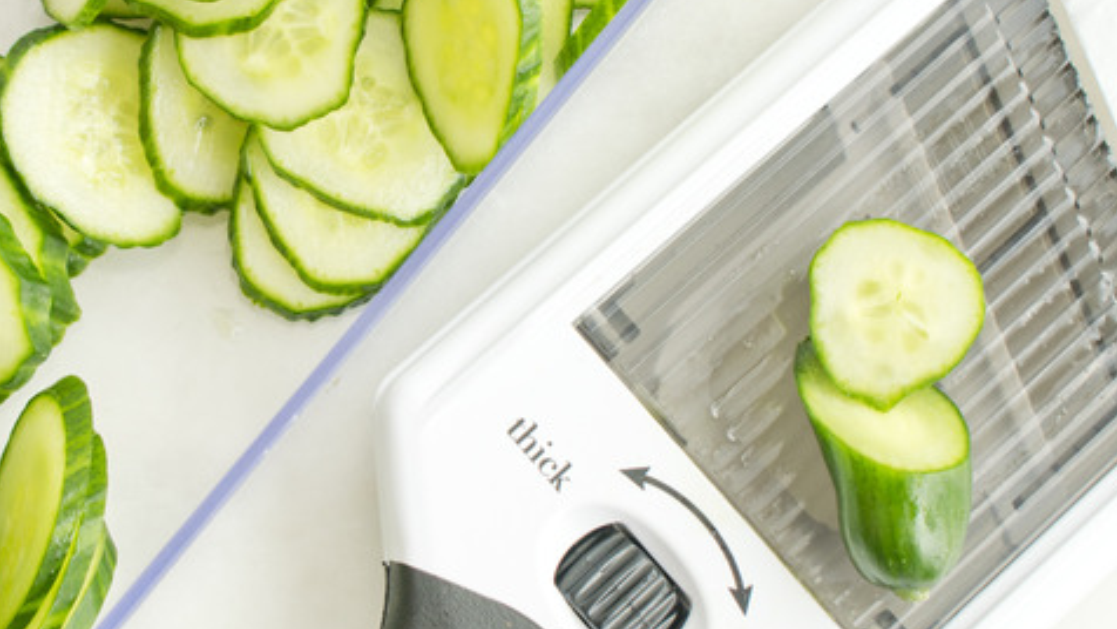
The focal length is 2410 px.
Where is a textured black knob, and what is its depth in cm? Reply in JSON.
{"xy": [623, 592], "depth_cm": 51.4}
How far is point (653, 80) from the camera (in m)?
0.573
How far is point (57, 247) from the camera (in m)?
0.531
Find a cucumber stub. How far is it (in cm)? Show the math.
Location: (892, 477)
Endpoints: (808, 341), (939, 578)
Size in pixels = sqrt((939 - 808)^2 + (578 - 341)^2) = 271 px
Actual size: about 5.6 cm
Depth = focal length * actual size / size in pixels = 2410 * 5.6 / 271 = 49.8 cm
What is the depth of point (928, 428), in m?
0.512
